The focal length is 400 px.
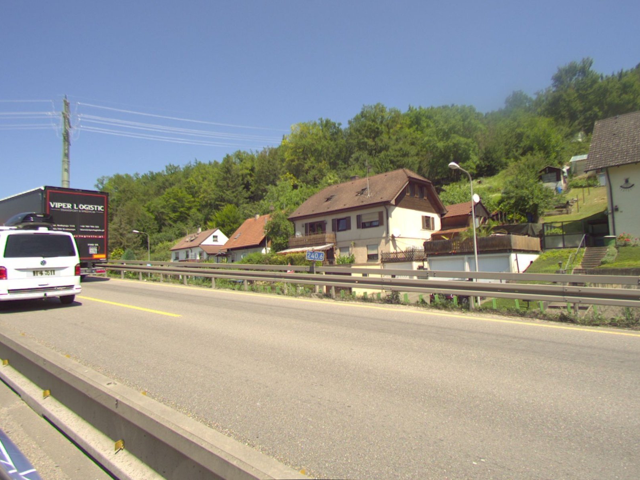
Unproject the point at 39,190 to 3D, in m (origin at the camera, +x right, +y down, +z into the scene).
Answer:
(-11.71, -2.03, 16.45)

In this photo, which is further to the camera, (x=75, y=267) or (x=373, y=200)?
(x=373, y=200)

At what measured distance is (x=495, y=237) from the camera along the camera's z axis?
26373 millimetres

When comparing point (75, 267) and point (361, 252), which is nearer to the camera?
point (75, 267)

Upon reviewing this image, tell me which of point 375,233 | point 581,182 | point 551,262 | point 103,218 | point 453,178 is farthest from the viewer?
point 453,178

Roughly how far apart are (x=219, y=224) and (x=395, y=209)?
159 feet

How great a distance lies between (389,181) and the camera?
1468 inches

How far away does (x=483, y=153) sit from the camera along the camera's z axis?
6980 cm

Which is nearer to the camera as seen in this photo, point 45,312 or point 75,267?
point 75,267

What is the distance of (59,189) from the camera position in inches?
611

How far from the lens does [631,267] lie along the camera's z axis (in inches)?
827

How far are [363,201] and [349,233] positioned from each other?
123 inches

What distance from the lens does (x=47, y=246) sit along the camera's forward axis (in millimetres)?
8466

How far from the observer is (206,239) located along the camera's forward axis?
63.9 meters

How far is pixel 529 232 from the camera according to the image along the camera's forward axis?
99.1ft

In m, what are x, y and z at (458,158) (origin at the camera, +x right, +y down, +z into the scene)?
(23.70, -13.66, 68.89)

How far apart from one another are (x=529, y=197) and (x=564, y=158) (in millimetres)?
24395

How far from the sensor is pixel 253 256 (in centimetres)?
4293

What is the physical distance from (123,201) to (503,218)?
36131mm

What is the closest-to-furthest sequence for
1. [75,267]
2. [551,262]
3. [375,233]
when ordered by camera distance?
[75,267] → [551,262] → [375,233]

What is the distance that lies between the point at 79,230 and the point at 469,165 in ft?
221

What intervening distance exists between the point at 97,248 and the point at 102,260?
1.08 ft

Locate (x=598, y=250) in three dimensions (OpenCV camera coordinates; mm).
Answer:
(18963, 665, 27579)
